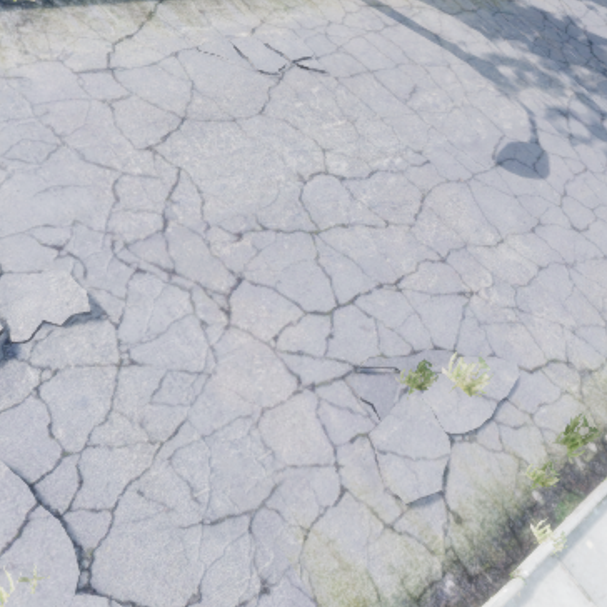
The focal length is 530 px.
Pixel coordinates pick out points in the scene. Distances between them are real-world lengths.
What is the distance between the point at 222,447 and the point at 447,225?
3984 mm

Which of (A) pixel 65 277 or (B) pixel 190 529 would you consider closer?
(B) pixel 190 529

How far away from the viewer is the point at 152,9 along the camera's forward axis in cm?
789

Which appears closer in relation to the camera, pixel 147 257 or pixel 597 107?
pixel 147 257

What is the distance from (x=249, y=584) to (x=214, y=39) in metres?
6.98

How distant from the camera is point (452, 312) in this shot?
584cm

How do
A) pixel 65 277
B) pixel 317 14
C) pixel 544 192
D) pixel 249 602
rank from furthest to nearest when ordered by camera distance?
1. pixel 317 14
2. pixel 544 192
3. pixel 65 277
4. pixel 249 602

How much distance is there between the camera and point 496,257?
652 cm

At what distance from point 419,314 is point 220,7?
567 cm

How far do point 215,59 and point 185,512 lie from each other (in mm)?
5975

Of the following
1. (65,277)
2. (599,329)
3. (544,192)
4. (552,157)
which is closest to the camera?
(65,277)

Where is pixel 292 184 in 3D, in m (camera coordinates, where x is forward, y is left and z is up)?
(6.48, 0.10, 1.38)

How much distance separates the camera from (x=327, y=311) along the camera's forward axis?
5490 mm

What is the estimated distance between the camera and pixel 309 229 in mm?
6107

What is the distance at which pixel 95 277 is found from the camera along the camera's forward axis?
516cm

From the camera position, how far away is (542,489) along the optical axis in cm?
478

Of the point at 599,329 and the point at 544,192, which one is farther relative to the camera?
the point at 544,192

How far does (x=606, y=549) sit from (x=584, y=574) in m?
0.38

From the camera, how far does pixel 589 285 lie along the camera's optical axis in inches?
260

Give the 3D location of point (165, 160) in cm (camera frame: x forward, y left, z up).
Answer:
(624, 149, 155)

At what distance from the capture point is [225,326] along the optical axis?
514 centimetres

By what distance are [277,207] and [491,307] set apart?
270 centimetres

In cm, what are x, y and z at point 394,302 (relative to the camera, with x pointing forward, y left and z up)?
(575, -101, -1)
